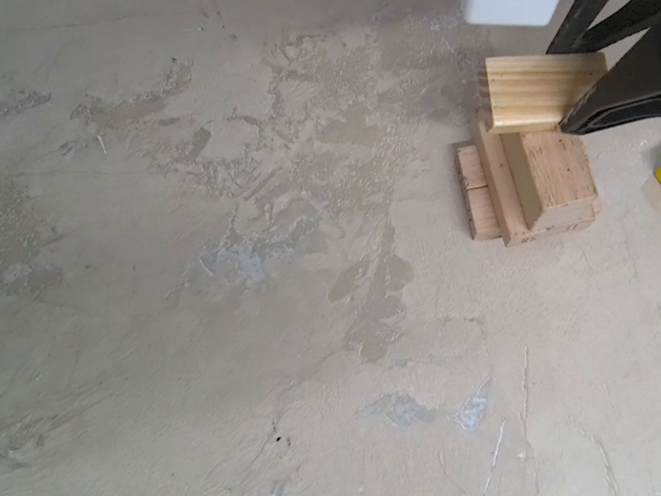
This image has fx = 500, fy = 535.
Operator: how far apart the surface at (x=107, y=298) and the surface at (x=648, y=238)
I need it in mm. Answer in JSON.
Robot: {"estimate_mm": 310}
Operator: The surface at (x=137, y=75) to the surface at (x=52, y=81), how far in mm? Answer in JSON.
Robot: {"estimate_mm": 49}
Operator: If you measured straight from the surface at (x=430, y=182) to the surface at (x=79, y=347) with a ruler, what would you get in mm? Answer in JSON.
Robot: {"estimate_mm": 209}
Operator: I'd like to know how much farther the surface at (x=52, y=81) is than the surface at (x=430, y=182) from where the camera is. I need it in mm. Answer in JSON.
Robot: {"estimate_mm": 57}
